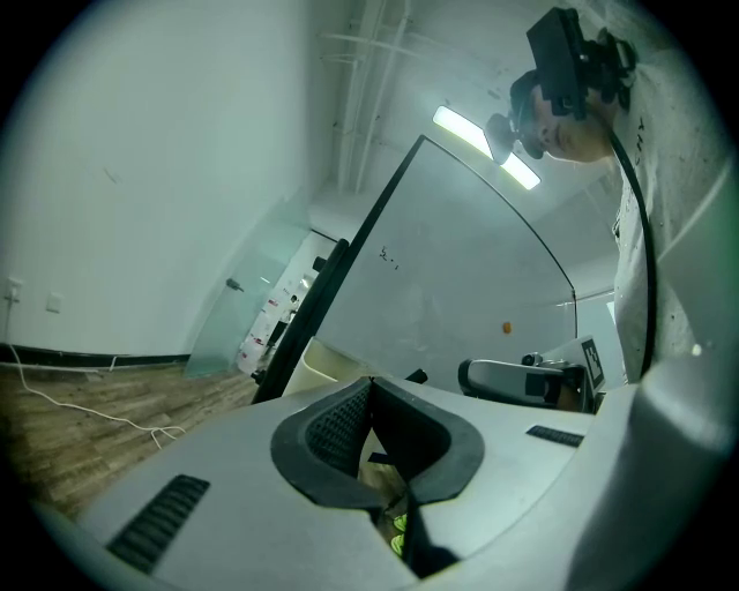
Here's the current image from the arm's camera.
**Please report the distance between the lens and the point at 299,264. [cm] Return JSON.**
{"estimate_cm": 271.4}

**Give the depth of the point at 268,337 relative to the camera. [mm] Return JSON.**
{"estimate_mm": 2355}

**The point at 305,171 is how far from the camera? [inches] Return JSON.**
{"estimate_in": 78.6}

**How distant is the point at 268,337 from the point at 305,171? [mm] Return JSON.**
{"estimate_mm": 2428}

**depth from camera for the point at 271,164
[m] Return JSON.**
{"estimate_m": 1.425}

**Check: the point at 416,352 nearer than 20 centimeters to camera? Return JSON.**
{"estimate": false}

